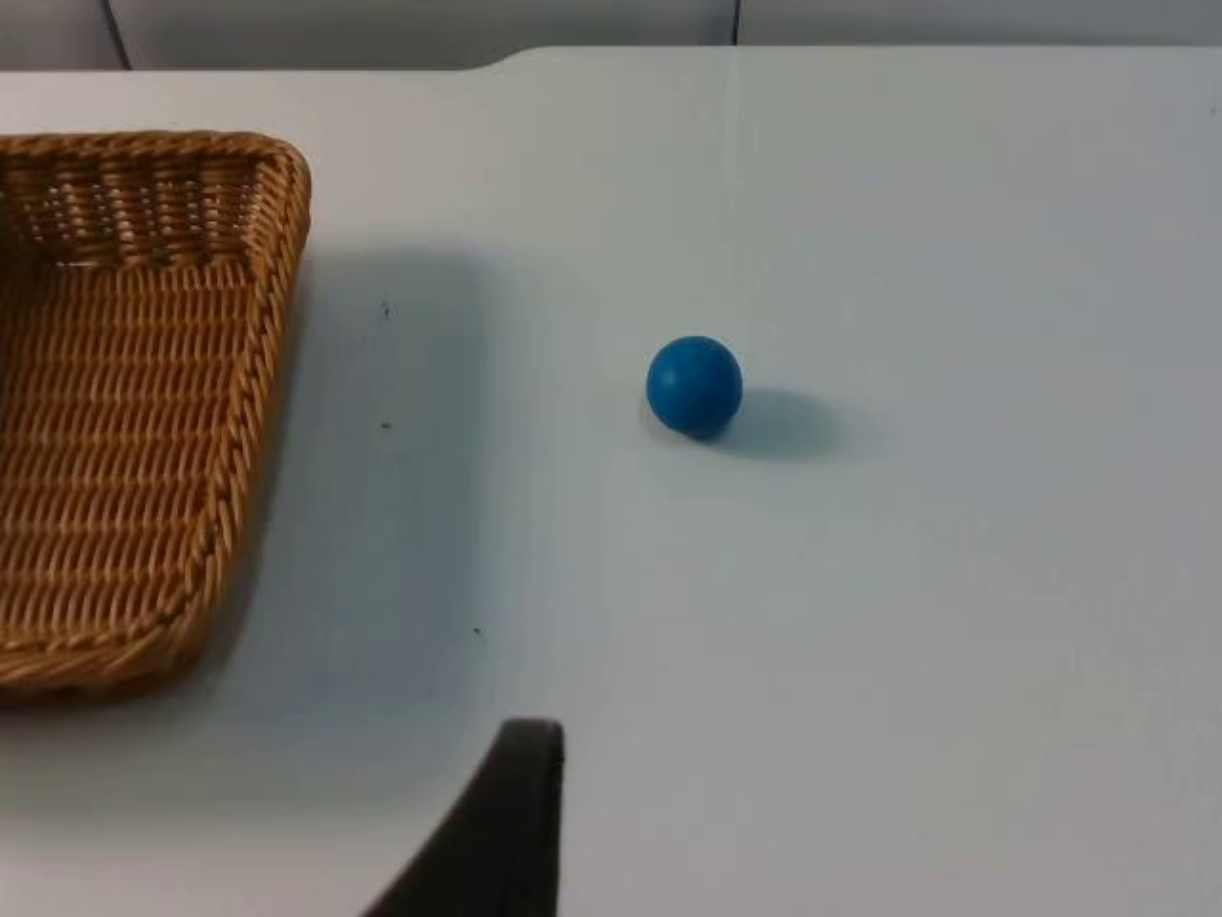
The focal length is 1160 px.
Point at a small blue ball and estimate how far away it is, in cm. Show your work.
Position in the image: (692, 383)
Edges: (649, 362), (740, 408)
Apparent size = sqrt((740 - 649)^2 + (408 - 362)^2) = 102 px
Physical size ≈ 4.4 cm
Depth = focal length * physical size / apparent size = 1160 * 4.4 / 102 = 50.0 cm
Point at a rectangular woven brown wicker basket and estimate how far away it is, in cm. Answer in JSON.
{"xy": [134, 383], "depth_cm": 53.2}
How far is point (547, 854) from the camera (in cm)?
9.5
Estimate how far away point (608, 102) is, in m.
0.701
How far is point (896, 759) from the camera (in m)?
0.419
